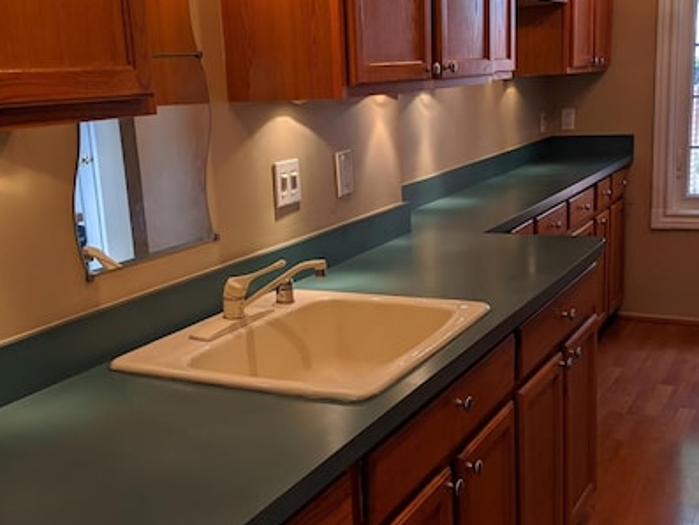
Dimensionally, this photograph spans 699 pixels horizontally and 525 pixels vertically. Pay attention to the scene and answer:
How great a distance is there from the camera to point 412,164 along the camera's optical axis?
334 centimetres

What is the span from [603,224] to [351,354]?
8.84 ft

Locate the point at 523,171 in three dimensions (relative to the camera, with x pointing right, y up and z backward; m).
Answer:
(0.87, 0.45, -4.37)

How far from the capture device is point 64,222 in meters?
1.58

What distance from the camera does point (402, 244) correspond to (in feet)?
8.76

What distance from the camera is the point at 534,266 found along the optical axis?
88.3 inches

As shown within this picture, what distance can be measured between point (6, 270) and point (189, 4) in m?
0.75

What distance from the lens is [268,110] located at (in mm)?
2149

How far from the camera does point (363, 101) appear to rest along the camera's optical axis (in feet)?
8.63

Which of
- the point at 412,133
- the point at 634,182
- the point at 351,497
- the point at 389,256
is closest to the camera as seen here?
the point at 351,497

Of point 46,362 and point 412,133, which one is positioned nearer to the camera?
point 46,362

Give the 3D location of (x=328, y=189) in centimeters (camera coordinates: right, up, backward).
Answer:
(-6, 20, -242)

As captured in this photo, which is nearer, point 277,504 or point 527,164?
point 277,504

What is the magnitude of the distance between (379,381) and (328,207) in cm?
106

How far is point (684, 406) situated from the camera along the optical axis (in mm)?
3623

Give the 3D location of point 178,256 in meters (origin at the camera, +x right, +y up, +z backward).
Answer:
(-0.37, 0.01, -1.87)

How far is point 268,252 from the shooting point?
2149mm

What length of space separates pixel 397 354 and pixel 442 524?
431mm

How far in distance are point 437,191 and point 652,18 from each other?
1.90m

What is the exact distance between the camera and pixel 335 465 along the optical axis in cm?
122

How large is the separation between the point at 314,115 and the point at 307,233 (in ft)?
1.05

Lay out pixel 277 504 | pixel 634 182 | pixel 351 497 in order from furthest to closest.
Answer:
pixel 634 182 → pixel 351 497 → pixel 277 504
